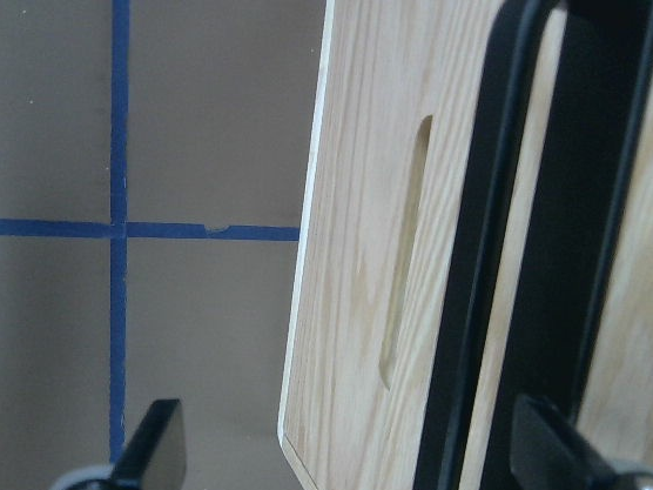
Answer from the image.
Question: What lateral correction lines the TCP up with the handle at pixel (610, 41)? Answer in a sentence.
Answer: Seen from the wrist camera, the handle at pixel (610, 41) is offset from the fingertips by 6.2 cm to the right.

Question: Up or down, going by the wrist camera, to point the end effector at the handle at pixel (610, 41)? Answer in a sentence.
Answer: In the wrist camera image, pointing straight at the handle at pixel (610, 41) requires the gripper to move up.

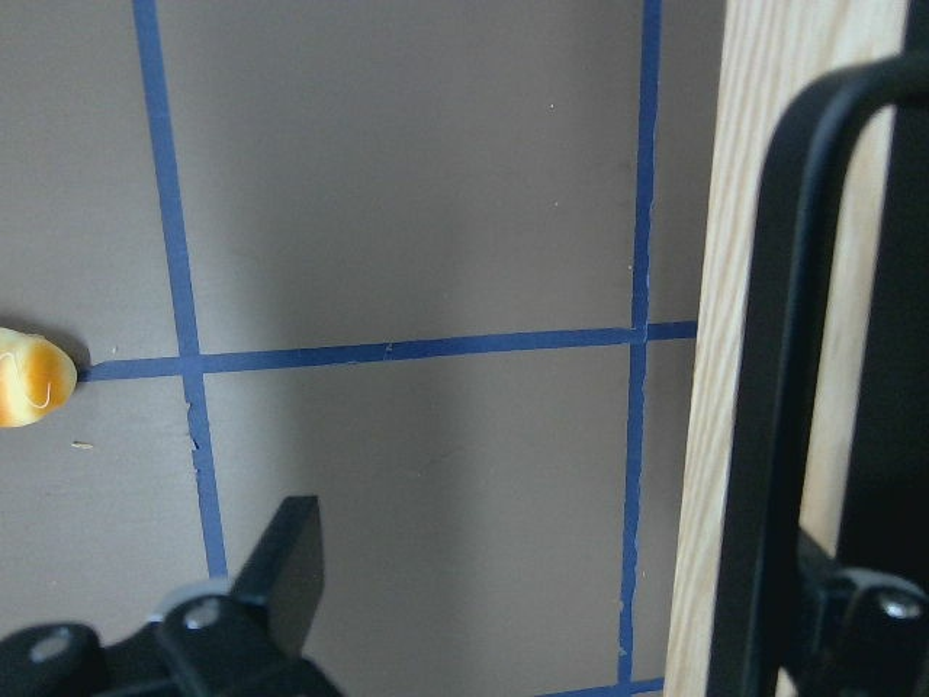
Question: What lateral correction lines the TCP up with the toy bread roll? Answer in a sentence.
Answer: Seen from the wrist camera, the toy bread roll is offset from the fingertips by 21.6 cm to the left.

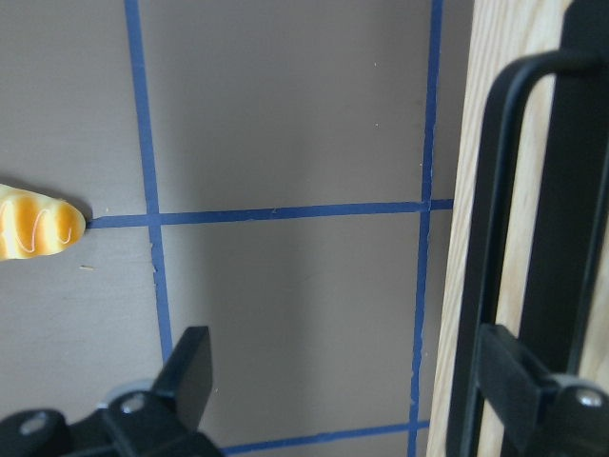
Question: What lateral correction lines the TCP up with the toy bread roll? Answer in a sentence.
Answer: Seen from the wrist camera, the toy bread roll is offset from the fingertips by 21.8 cm to the left.

